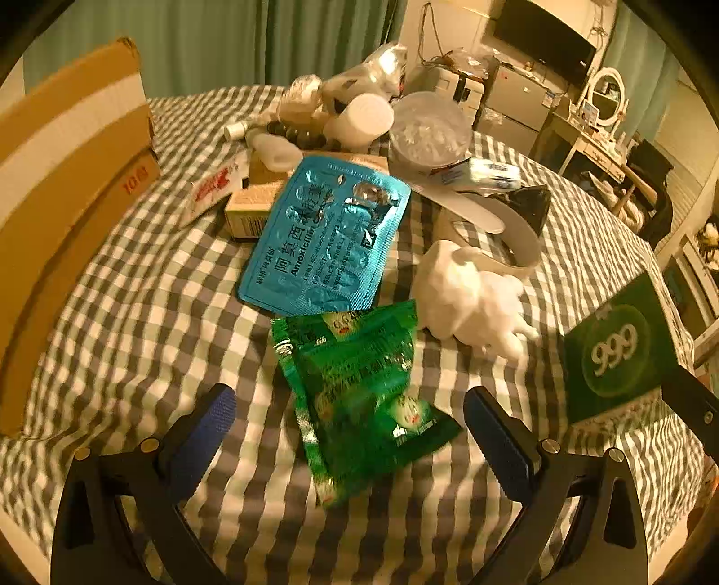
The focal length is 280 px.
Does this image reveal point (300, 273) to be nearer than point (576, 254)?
Yes

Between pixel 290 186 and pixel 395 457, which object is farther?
pixel 290 186

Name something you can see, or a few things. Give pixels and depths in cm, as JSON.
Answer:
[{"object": "checked cloth", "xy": [135, 315], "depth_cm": 12.8}]

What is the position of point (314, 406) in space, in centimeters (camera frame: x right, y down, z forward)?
(-1.4, 4.1, 10.9)

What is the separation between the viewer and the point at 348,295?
5.45 inches

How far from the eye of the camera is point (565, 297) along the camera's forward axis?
0.607 feet

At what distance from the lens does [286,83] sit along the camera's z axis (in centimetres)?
138.5

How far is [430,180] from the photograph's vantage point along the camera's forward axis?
179 mm

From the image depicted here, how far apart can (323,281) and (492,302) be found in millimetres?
86

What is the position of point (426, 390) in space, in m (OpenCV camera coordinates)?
(0.039, 0.042, 0.131)

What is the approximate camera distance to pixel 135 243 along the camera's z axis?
156mm

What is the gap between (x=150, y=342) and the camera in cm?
12.2

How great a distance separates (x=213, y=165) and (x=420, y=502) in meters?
0.287

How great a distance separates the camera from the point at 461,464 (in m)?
0.111

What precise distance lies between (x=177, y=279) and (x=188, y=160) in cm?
15.0

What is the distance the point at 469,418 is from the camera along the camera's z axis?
96 millimetres

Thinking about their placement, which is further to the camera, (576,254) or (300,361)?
(576,254)

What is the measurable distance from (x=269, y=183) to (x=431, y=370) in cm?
14.6
